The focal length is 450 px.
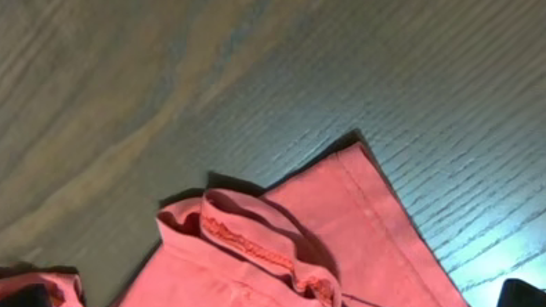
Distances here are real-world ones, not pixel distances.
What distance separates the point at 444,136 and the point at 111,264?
0.672 feet

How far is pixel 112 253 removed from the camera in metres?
0.270

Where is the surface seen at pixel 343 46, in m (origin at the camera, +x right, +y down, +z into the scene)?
(0.032, -0.049, 0.207)

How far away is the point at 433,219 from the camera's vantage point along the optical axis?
0.227 metres

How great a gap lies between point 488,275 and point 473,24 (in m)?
0.128

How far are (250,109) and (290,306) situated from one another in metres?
0.112

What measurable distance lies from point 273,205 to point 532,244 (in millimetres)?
132

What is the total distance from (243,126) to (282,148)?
23 millimetres

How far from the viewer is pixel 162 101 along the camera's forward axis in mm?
232

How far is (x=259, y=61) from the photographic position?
8.52 inches

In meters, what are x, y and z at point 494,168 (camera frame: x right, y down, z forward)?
(0.105, 0.007, 0.214)

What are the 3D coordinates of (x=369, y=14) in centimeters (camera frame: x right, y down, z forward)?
(4.3, -6.2, 20.1)

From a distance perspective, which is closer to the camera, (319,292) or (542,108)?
(542,108)

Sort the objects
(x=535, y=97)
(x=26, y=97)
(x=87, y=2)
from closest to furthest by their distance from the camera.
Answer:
(x=535, y=97)
(x=87, y=2)
(x=26, y=97)

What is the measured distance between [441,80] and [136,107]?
5.99 inches

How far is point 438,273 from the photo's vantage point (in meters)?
0.236

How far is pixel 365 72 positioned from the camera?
0.687ft

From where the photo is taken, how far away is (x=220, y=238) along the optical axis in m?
0.241

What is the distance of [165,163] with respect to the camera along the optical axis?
0.243m

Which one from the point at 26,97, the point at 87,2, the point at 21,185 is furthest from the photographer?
the point at 21,185

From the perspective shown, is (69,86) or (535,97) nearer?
(535,97)

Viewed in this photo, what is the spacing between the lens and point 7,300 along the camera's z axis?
0.081 meters

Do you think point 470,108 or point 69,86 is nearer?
point 470,108
